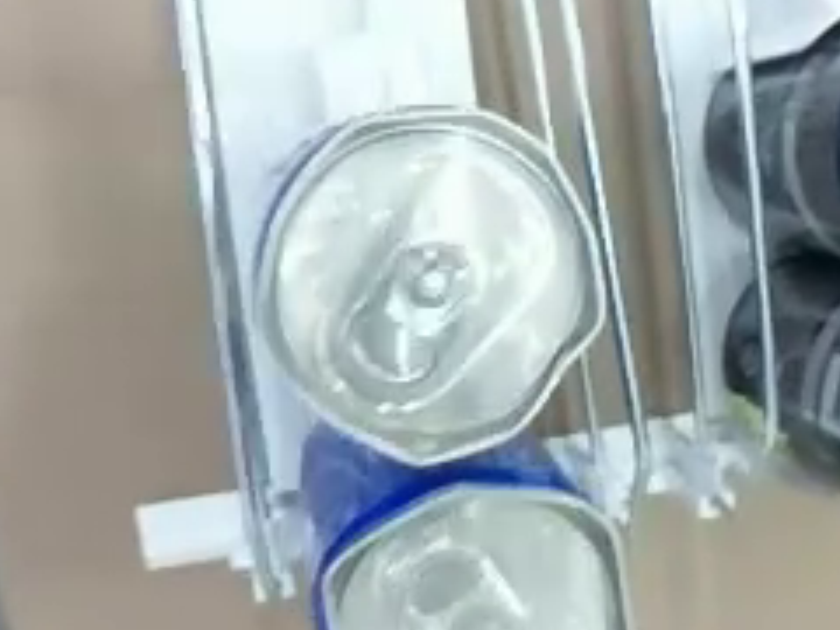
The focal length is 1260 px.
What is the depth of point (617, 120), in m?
0.33
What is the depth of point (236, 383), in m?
0.32
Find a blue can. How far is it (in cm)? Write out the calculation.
Position in the image: (470, 589)
Endpoints: (313, 605), (628, 605)
Apparent size = 628 - 313 = 315 px
Actual size ≈ 4.9 cm
Depth = focal length · actual size / apparent size = 1260 · 4.9 / 315 = 19.6 cm
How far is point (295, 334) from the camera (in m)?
0.18
